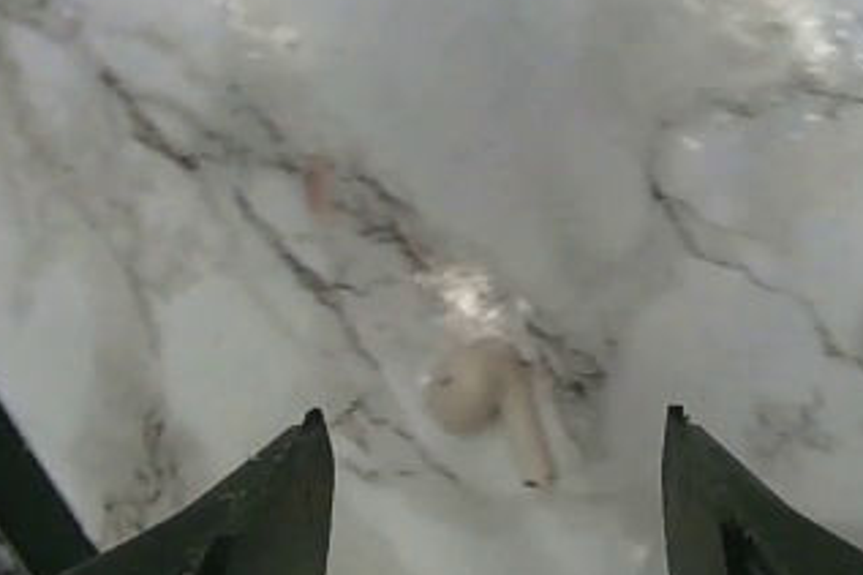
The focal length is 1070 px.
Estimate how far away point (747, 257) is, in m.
0.203
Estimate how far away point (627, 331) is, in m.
0.209
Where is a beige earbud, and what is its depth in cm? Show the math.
Location: (480, 385)
Edges: (446, 430), (535, 406)
Size in pixels = √((535 - 446)² + (430 - 406)²) = 92 px
Physical size ≈ 1.9 cm
Distance = focal length × physical size / size in pixels = 1070 × 1.9 / 92 = 22.1 cm
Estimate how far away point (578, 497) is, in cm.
21.4
